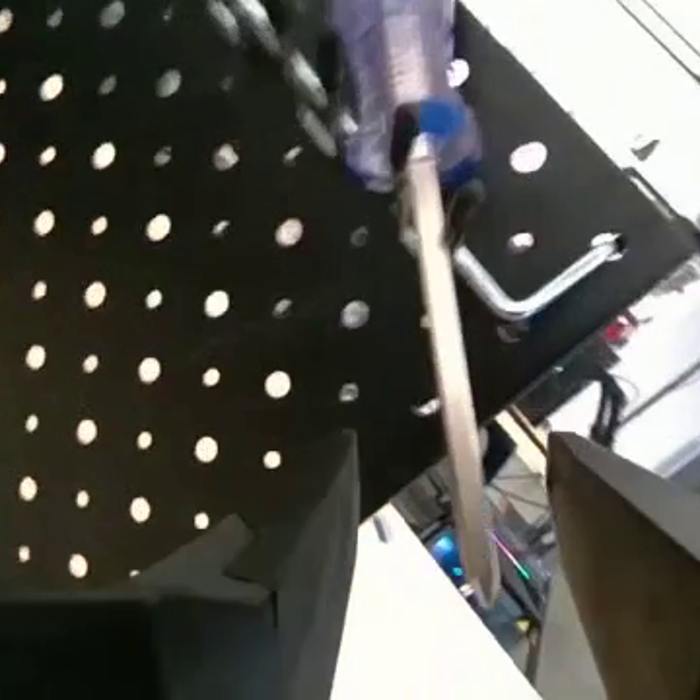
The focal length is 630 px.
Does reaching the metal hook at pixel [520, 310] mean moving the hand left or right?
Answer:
right
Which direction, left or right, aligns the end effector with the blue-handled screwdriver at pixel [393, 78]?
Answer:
left
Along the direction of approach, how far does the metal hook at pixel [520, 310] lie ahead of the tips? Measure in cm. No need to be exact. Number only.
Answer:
4
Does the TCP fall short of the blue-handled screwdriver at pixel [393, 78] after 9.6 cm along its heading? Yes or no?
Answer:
No.
